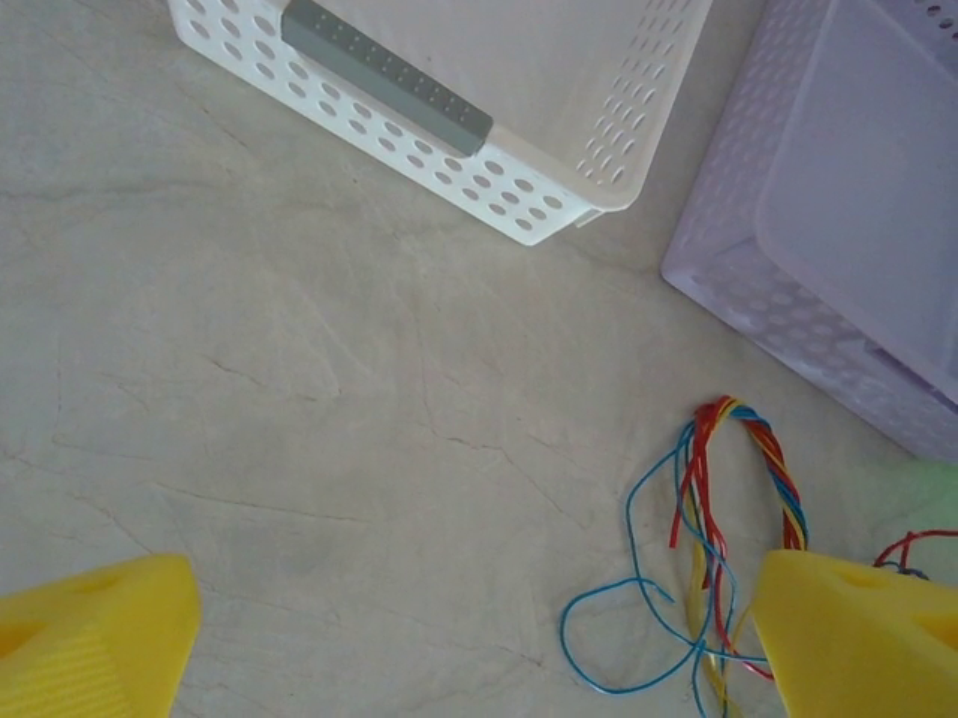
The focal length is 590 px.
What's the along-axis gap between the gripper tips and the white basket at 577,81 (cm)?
29.8 centimeters.
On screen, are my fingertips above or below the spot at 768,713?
Above.
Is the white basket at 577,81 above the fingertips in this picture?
Yes.
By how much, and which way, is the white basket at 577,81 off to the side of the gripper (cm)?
Right 6.0 centimeters.
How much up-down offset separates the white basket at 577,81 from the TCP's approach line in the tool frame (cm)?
Up 7.0 centimeters.
